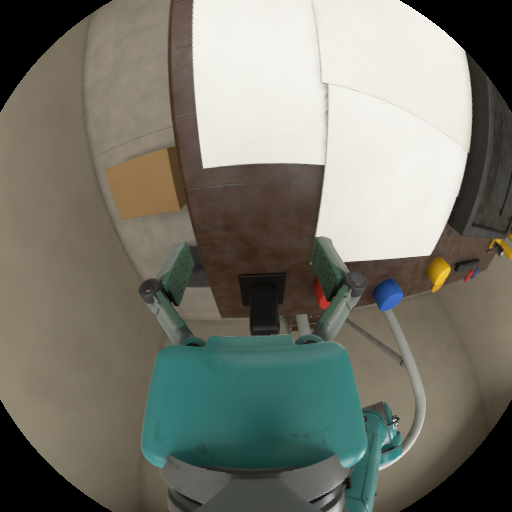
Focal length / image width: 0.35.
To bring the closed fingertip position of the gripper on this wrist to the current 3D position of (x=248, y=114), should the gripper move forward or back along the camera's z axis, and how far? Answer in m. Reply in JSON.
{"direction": "forward", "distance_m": 0.077}

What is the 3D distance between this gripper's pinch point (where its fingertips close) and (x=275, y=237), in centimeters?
23.8

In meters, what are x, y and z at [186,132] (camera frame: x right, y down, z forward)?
(-0.116, -0.206, 0.229)

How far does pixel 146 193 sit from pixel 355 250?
997 mm

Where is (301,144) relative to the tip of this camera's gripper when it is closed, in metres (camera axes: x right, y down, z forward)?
(0.078, -0.179, 0.108)

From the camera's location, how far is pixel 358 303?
0.542m

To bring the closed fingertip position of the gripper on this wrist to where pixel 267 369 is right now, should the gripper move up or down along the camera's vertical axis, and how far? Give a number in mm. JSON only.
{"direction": "down", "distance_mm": 38}

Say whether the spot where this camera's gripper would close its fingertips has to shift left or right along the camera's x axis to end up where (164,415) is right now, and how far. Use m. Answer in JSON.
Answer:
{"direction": "left", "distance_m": 0.023}

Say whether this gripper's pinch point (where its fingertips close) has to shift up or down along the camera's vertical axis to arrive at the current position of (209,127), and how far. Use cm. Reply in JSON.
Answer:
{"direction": "up", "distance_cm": 20.1}

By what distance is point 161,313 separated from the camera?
83 millimetres

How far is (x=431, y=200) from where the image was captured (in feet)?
0.916

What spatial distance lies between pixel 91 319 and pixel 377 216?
1.599 meters

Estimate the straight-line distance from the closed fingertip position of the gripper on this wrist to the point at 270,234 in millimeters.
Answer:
232

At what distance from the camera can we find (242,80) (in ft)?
0.571

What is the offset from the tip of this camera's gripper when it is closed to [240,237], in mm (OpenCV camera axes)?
(-29, -34, 229)

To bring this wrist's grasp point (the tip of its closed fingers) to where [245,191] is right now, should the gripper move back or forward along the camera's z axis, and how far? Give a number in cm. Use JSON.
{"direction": "forward", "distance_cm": 16.7}

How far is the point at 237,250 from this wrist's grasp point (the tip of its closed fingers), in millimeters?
253

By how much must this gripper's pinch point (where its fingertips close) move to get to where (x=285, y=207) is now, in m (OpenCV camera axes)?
(0.060, -0.088, 0.188)

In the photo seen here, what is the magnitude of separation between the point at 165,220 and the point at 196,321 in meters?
1.332

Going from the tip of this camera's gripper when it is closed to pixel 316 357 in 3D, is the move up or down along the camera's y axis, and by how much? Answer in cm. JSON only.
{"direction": "down", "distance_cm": 3.6}
